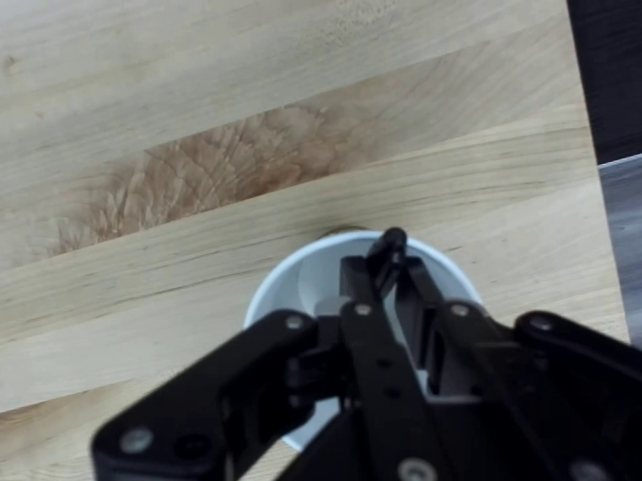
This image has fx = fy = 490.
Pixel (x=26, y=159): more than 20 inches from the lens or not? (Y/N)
N

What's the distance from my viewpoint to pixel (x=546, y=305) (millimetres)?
Estimated at 284 millimetres.

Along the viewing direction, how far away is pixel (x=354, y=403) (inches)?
Its depth is about 3.7 inches.

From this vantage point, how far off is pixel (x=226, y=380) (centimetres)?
Looks like 9.7 centimetres.

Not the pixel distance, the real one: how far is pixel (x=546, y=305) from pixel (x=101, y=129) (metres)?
0.268 metres

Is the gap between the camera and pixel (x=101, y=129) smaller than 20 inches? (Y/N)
Y

